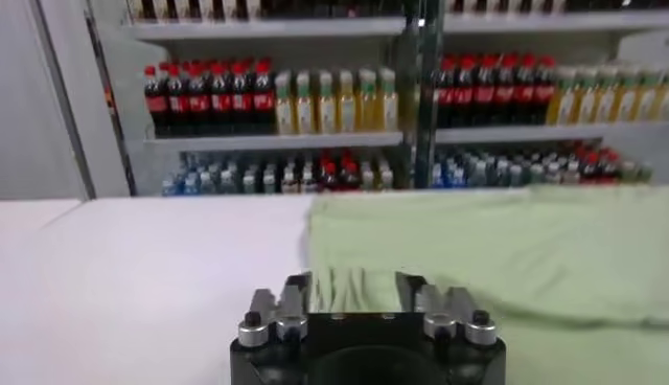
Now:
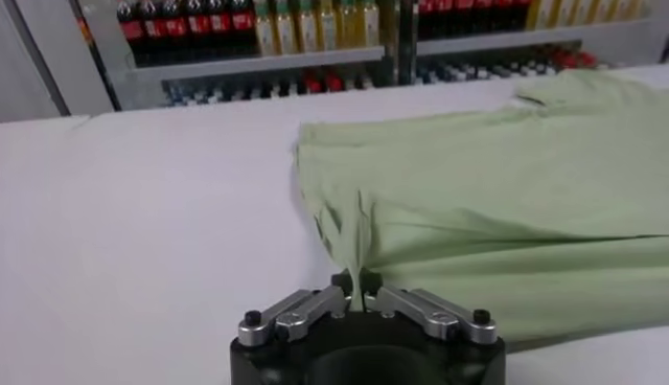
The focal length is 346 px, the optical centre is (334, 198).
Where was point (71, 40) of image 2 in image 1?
[104, 106]
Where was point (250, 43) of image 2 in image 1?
[269, 122]
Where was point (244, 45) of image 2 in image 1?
[262, 123]
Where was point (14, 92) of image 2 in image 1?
[40, 150]
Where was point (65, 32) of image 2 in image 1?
[99, 100]
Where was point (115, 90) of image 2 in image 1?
[128, 159]
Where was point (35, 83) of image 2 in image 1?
[62, 142]
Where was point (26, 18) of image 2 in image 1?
[68, 85]
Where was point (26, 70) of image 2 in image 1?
[57, 131]
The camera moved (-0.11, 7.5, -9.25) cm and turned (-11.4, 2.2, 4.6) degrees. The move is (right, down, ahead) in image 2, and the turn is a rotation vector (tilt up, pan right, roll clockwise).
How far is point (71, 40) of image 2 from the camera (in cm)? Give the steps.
In image 1: (104, 106)
Lens distortion: small
Without the rotation = (104, 106) rotated by (11.4, -2.2, -4.6) degrees = (56, 45)
Parallax in x = 56 − 71 = -15 px
Pixels from centre = 56 − 334 = -278 px
Depth = (focal length × move right − pixels from centre × move ahead) ÷ parallax = (346 × (-0.11) − (-278) × (-9.25)) ÷ (-15) = (-38.06 − 2571.5) ÷ (-15) = -2609.56 ÷ (-15) = 174.0 cm
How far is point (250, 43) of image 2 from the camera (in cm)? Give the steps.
In image 1: (269, 122)
Lens distortion: small
Without the rotation = (269, 122) rotated by (11.4, -2.2, -4.6) degrees = (241, 51)
Parallax in x = 241 − 250 = -9 px, too small to triangulate
Depth ≈ 122.4 cm
